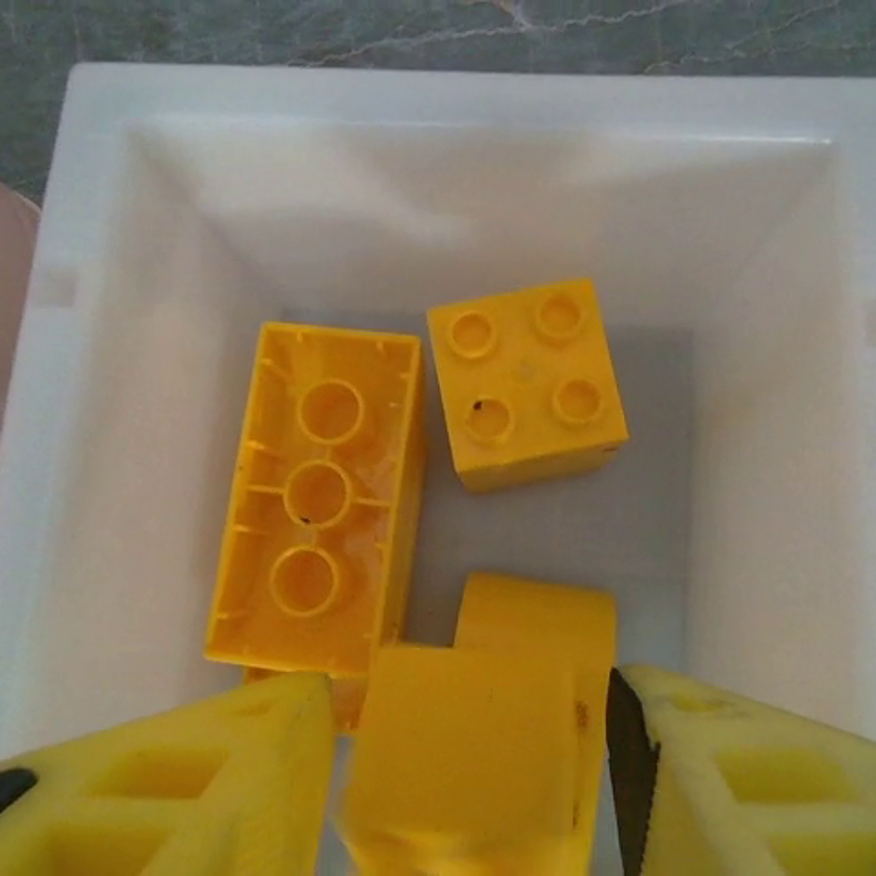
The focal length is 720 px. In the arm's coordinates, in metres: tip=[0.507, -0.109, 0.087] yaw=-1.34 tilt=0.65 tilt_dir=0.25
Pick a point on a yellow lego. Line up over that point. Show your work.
Yellow lego: at (522, 356)
Going straight down, the gripper lands at: (466, 691)
Error right in the picture ≈ 0.011 m
Error up in the picture ≈ 0.055 m
Picture right, in the arm's axes = (cos(yaw), sin(yaw)) = (cos(-1.34), sin(-1.34)) = (0.229, -0.973)
Picture up, in the arm's axes = (-sin(yaw), cos(yaw)) = (0.973, 0.229)
Move = error right × picture right + error up × picture up = 0.011 × (0.229, -0.973) + 0.055 × (0.973, 0.229) = (0.056, 0.002) m
New position = tip + move = (0.507, -0.109) + (0.056, 0.002) = (0.563, -0.107) m
Distance to move = √(0.056² + 0.002²) = 0.056 m
Already lined up (within 0.02 m)? 0.056 ≥ 0.02, so no
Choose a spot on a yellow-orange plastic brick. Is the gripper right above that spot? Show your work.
Yellow-orange plastic brick: at (460, 785)
Going straight down, the gripper lands at: (466, 691)
Error right in the picture ≈ -0.001 m
Error up in the picture ≈ -0.013 m
Picture right, in the arm's axes = (cos(yaw), sin(yaw)) = (cos(-1.34), sin(-1.34)) = (0.229, -0.973)
Picture up, in the arm's axes = (-sin(yaw), cos(yaw)) = (0.973, 0.229)
Move = error right × picture right + error up × picture up = -0.001 × (0.229, -0.973) + (-0.013) × (0.973, 0.229) = (-0.013, -0.002) m
New position = tip + move = (0.507, -0.109) + (-0.013, -0.002) = (0.494, -0.111) m
Distance to move = √((-0.013)² + (-0.002)²) = 0.013 m
Lined up (within 0.02 m)? 0.013 < 0.02, so yes
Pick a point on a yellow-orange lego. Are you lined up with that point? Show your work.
Yellow-orange lego: at (563, 625)
Going straight down, the gripper lands at: (466, 691)
Error right in the picture ≈ 0.018 m
Error up in the picture ≈ 0.007 m
Picture right, in the arm's axes = (cos(yaw), sin(yaw)) = (cos(-1.34), sin(-1.34)) = (0.229, -0.973)
Picture up, in the arm's axes = (-sin(yaw), cos(yaw)) = (0.973, 0.229)
Move = error right × picture right + error up × picture up = 0.018 × (0.229, -0.973) + 0.007 × (0.973, 0.229) = (0.011, -0.016) m
New position = tip + move = (0.507, -0.109) + (0.011, -0.016) = (0.518, -0.125) m
Distance to move = √(0.011² + (-0.016)²) = 0.019 m
Lined up (within 0.02 m)? 0.019 < 0.02, so yes
